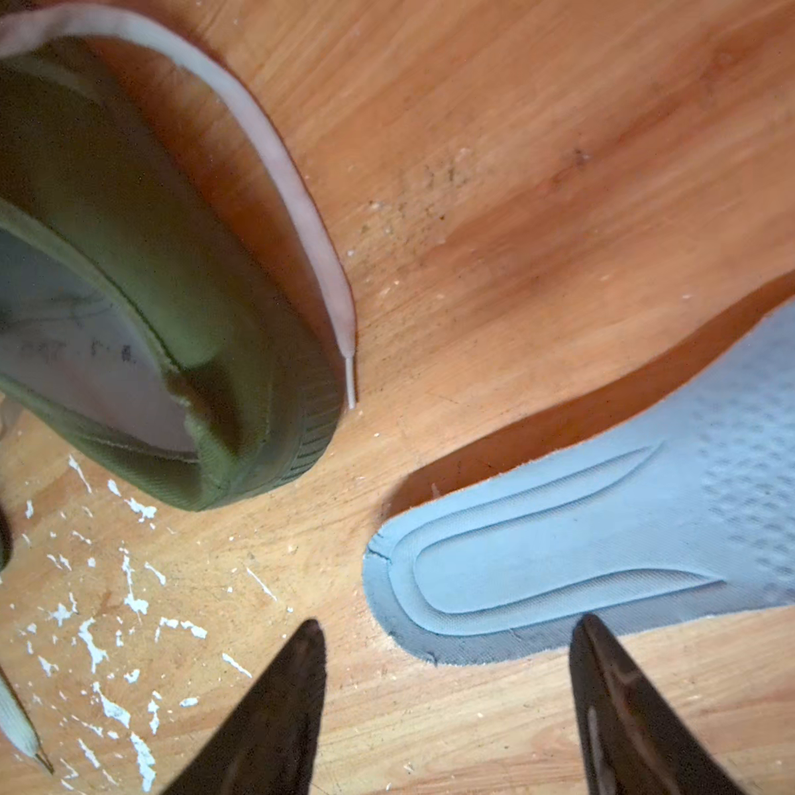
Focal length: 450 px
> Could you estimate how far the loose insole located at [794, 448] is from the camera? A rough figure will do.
14 centimetres
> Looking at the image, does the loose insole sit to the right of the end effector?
Yep
